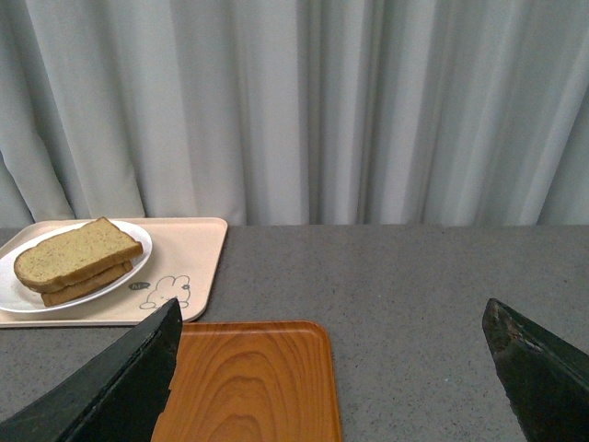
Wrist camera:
Query: Find the distance between the spot at pixel column 430, row 194 and the camera. Report lengths in cm. No need to be exact.
Result: 72
Query: How distant is the spot at pixel column 430, row 194 from the spot at pixel column 60, row 129? Report lengths in cm. No need to be exact.
Result: 68
Query: From the spot at pixel column 124, row 186, how far is the spot at pixel column 229, row 226? Report lengths in cm. No need to be exact.
Result: 20
Query: Tell me the distance between the spot at pixel column 476, row 61 and the spot at pixel column 66, row 160. Report lengths in cm. No need to be exact.
Result: 72
Query: What's the range from the camera to the spot at pixel column 229, row 226? Report lengths in cm. No need to be exact.
Result: 72
Query: Given 30 cm, is the spot at pixel column 124, row 186 nearer the camera than that? True or false?
Result: false
Query: Estimate depth: the spot at pixel column 66, row 160. Report lengths in cm. No need to be exact.
Result: 65
Query: Report the depth value at the spot at pixel column 476, row 61. Report lengths in cm. No need to be exact.
Result: 59
